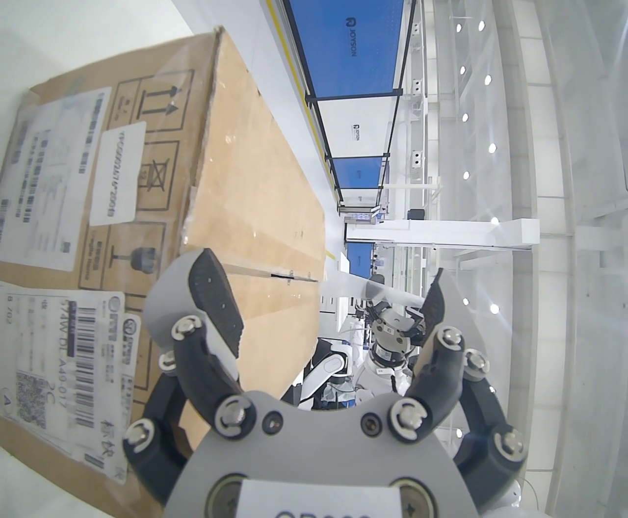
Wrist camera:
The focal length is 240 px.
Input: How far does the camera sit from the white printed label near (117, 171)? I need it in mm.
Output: ~109 mm
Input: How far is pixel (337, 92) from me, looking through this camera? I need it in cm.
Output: ~274 cm
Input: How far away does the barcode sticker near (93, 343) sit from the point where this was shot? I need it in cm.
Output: ~10 cm
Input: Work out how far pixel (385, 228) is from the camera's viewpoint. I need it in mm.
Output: ~6223 mm
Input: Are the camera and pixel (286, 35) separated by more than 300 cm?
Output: no
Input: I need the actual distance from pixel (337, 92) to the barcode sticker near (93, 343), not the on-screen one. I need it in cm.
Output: ~334 cm
